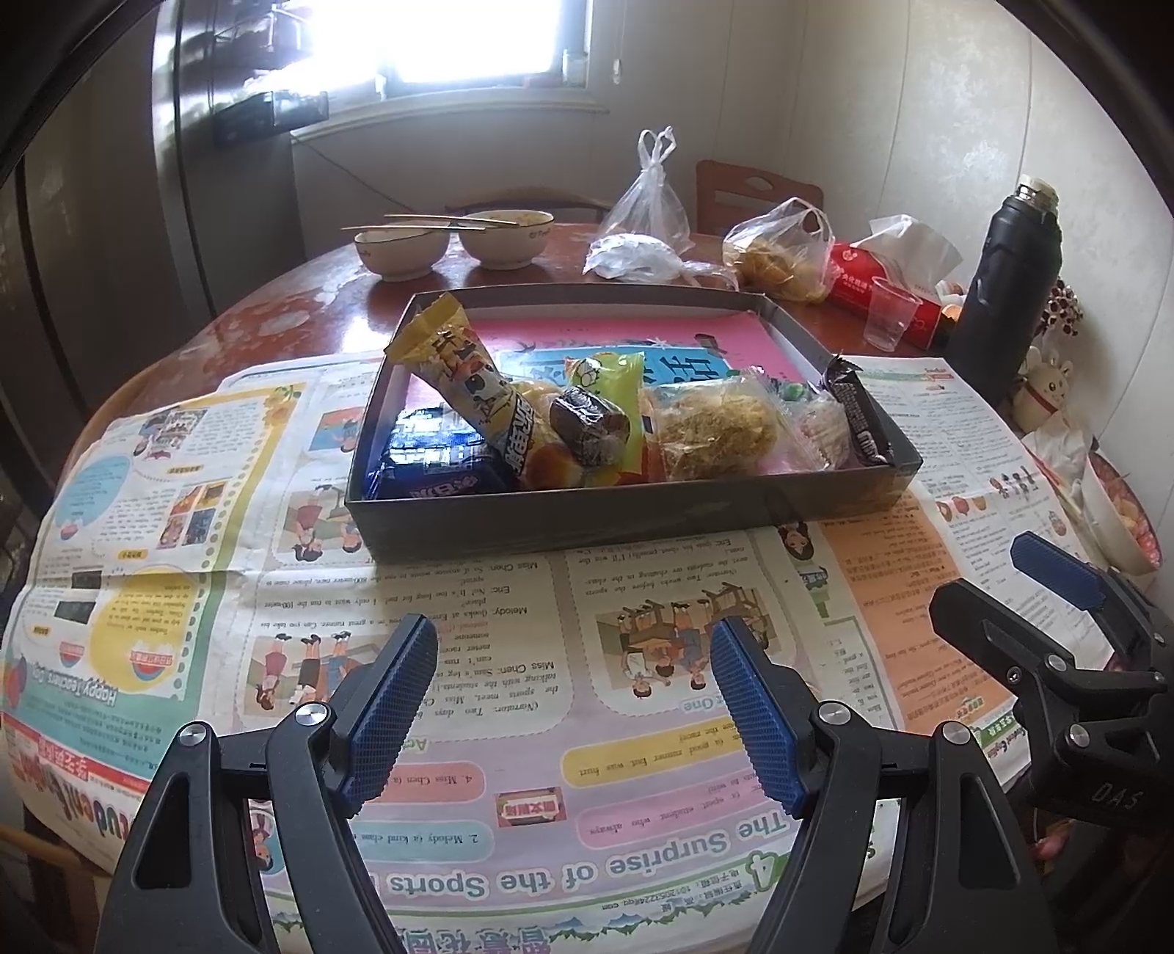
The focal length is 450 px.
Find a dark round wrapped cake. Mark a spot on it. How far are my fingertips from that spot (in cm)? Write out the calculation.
Where the fingertips would meet: at (577, 620), depth ≈ 13.1 cm
Dark round wrapped cake: at (588, 426), depth ≈ 18.1 cm
Ahead = object depth - fingertip depth = 18.1 - 13.1 = 5.0 cm
Right of the fingertips ≈ 0.4 cm
Down from the fingertips ≈ -6.5 cm
Distance = √(ahead² + right² + down²) = √(5.0² + 0.4² + (-6.5)²) = 8.2 cm
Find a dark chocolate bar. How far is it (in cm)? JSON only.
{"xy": [859, 419], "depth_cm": 21.3}
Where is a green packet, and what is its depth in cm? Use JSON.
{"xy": [613, 375], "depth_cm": 22.3}
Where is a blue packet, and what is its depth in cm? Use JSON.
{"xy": [441, 463], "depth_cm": 19.1}
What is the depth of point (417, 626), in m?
0.11
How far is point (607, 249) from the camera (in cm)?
41.0
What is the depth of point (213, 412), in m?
0.26
